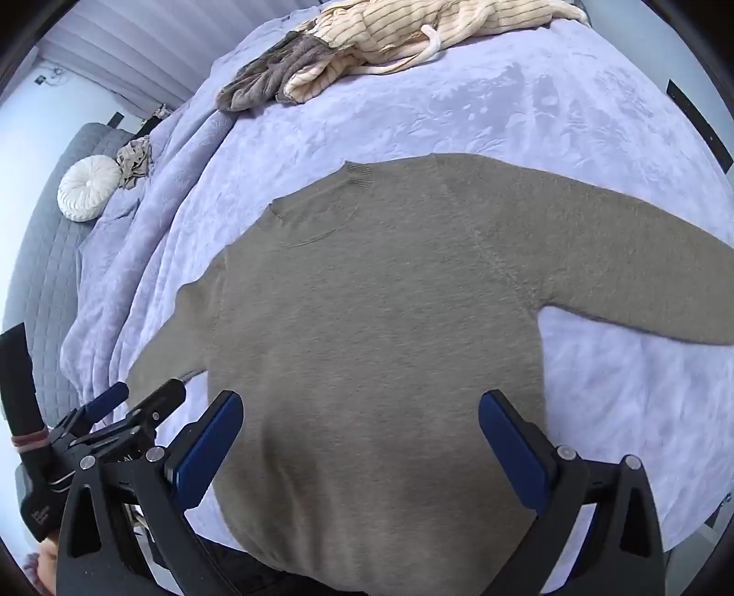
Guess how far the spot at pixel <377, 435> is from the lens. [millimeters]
The camera is 242 mm from the spot at pixel <377, 435>.
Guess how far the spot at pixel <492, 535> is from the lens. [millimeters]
The camera is 172 mm from the spot at pixel <492, 535>.
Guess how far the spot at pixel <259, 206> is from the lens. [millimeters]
The camera is 388 mm from the spot at pixel <259, 206>.
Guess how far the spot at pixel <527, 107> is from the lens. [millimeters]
The camera is 239 mm from the spot at pixel <527, 107>.
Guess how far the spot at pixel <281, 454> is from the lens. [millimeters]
The camera is 275 mm from the spot at pixel <281, 454>.
